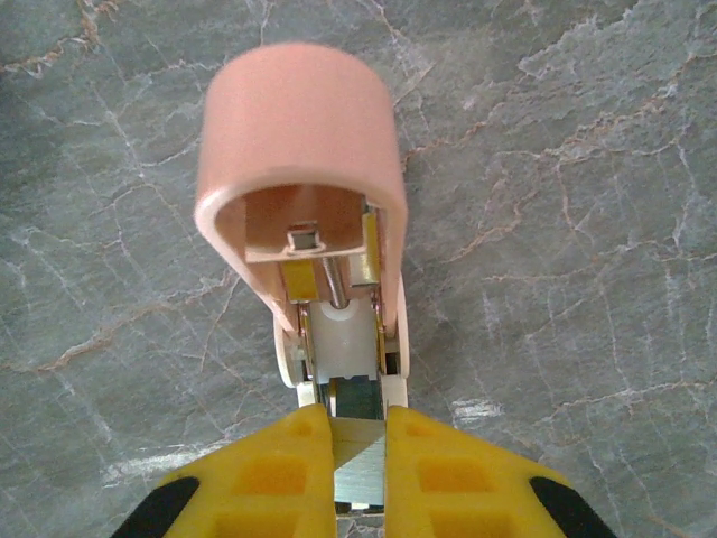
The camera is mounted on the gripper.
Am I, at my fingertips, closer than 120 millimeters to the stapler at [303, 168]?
yes

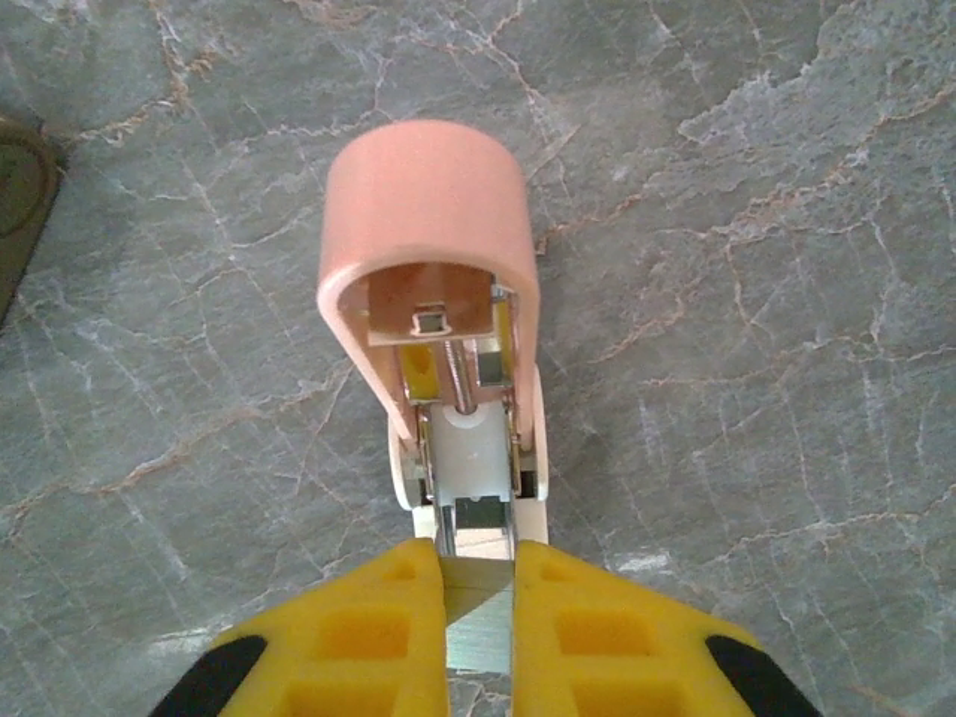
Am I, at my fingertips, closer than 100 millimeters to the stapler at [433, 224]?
yes

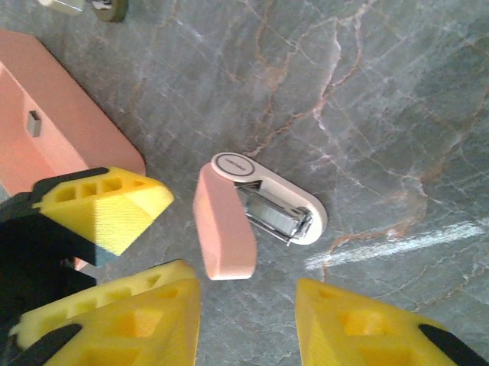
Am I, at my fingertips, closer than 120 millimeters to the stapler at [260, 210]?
yes

